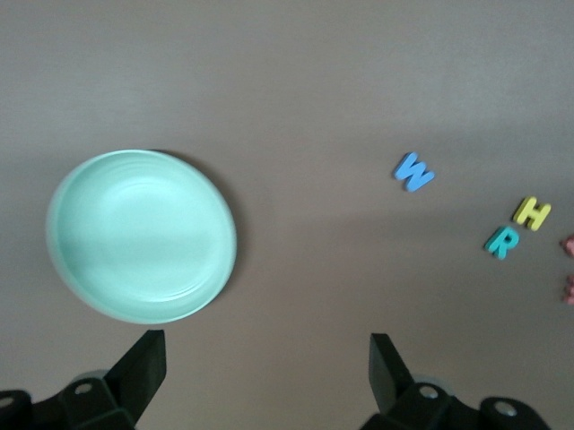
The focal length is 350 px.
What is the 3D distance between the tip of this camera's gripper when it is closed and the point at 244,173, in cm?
25.6

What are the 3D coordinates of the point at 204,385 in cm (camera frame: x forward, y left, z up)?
(46.3, 11.4, -22.4)

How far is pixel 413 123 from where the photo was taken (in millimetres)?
380

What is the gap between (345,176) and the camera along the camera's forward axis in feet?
1.290

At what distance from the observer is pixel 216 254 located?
1.344 ft

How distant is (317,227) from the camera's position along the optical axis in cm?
40.8

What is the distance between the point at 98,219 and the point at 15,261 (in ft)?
0.398

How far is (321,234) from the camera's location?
16.16 inches

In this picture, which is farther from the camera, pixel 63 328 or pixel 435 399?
pixel 63 328

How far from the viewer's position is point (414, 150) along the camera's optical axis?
1.273 ft

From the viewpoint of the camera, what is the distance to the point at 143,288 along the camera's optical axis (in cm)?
41.9

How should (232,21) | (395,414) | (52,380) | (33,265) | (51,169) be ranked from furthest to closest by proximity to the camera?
(52,380) > (33,265) > (51,169) > (232,21) > (395,414)

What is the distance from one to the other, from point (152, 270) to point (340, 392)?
296 millimetres

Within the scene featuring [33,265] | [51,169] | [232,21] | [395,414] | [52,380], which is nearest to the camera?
[395,414]

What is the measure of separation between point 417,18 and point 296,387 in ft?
1.519

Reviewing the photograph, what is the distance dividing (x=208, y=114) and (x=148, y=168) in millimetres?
90

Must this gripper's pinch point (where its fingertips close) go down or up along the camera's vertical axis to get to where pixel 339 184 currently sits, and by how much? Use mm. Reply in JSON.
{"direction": "up", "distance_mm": 101}

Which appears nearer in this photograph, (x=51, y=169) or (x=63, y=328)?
(x=51, y=169)

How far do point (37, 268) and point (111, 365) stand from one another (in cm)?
15.5

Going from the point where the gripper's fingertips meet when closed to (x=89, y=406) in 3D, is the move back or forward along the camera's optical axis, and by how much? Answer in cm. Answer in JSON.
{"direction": "back", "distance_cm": 6.8}

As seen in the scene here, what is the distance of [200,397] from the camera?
46.7cm

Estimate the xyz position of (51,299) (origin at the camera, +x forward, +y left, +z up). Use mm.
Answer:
(428, 296, -100)

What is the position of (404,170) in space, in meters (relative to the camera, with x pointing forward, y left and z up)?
(0.387, -0.127, 0.054)

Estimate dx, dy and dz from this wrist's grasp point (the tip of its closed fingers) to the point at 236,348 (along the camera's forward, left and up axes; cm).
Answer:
(28.4, 5.9, -10.6)

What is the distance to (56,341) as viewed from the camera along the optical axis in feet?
1.452

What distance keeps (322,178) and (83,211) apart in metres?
0.272

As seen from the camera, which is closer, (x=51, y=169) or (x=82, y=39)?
(x=82, y=39)
